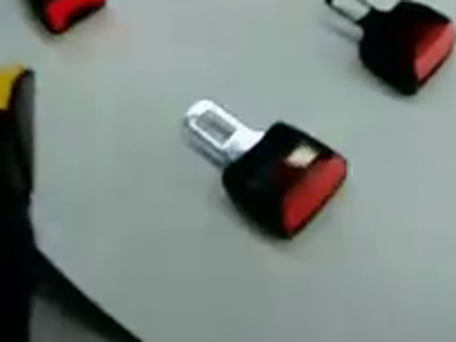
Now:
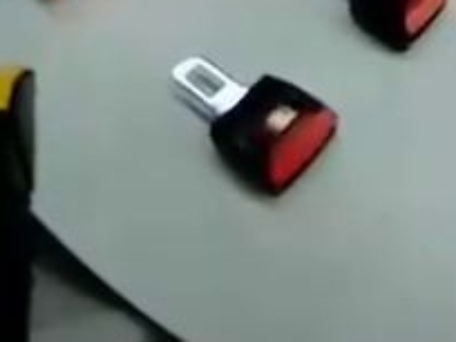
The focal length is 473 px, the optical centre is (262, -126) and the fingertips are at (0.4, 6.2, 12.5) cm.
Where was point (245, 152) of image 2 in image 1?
[258, 193]
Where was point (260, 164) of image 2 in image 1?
[273, 209]
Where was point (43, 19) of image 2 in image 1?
[49, 55]
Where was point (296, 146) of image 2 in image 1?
[308, 191]
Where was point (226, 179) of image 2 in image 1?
[238, 223]
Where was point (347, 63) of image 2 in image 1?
[356, 107]
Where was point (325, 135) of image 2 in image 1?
[336, 181]
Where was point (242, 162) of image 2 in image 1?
[254, 206]
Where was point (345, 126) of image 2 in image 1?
[355, 171]
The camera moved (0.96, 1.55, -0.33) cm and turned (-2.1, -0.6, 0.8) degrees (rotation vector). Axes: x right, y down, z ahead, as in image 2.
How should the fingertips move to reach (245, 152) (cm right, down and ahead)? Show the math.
Same point in image 1: (258, 193)
Lens distortion: too large to triangulate
Depth by eye: about 18.7 cm
Right of the camera: about -0.8 cm
Down from the camera: about 12.6 cm
Offset = (right, down, depth) - fingertips = (-0.8, 12.6, 18.7) - (0.4, 6.2, 12.5) = (-1.2, 6.4, 6.2) cm
If I closed now, would that point be between the fingertips? no
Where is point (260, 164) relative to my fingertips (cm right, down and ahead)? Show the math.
Same point in image 1: (273, 209)
Lens distortion: too large to triangulate
Depth by eye: about 18.2 cm
Right of the camera: about -0.1 cm
Down from the camera: about 12.9 cm
Offset = (right, down, depth) - fingertips = (-0.1, 12.9, 18.2) - (0.4, 6.2, 12.5) = (-0.5, 6.7, 5.7) cm
If I closed now, would that point be between the fingertips? no
